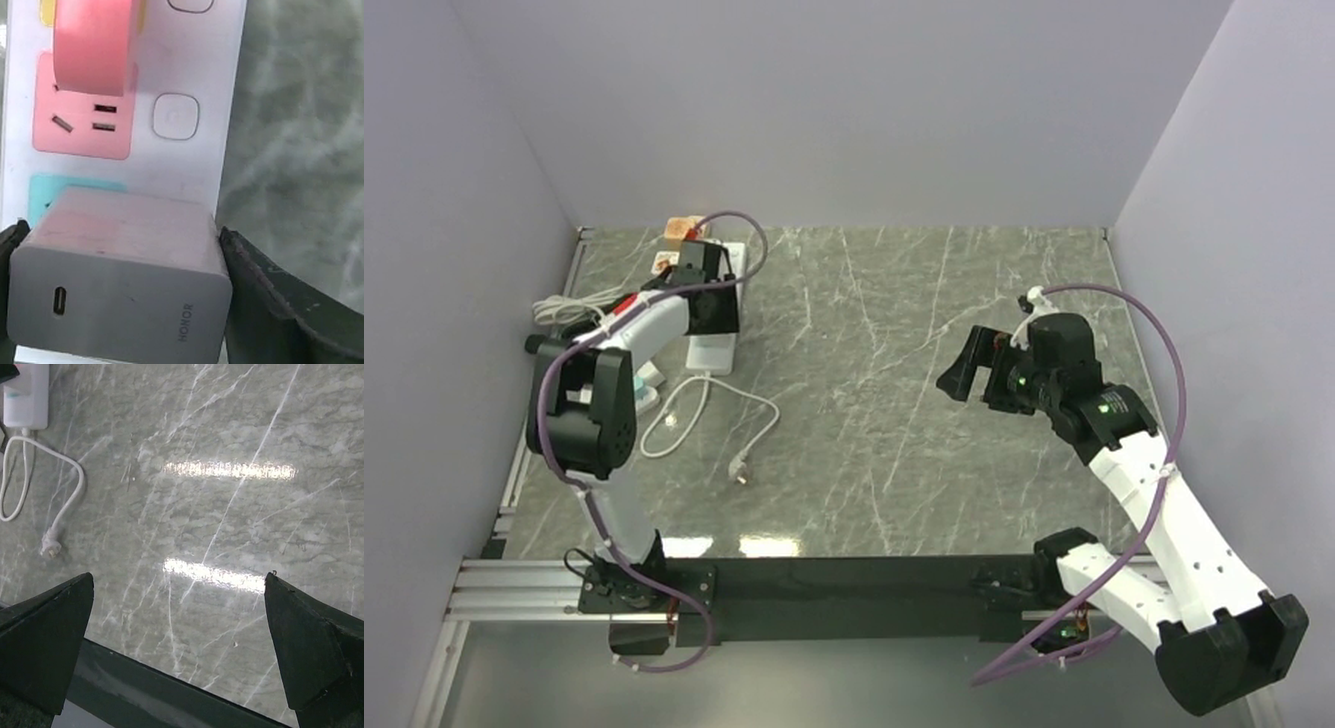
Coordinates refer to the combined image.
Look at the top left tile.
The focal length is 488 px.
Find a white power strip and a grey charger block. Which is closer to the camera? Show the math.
White power strip: pixel (216, 66), depth ≈ 16.0 cm
Grey charger block: pixel (117, 284), depth ≈ 11.4 cm
Compare the depths: 11.4 < 16.0
Answer: grey charger block
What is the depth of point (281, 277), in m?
0.103
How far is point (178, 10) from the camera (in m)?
0.156
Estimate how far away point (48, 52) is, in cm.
15.6
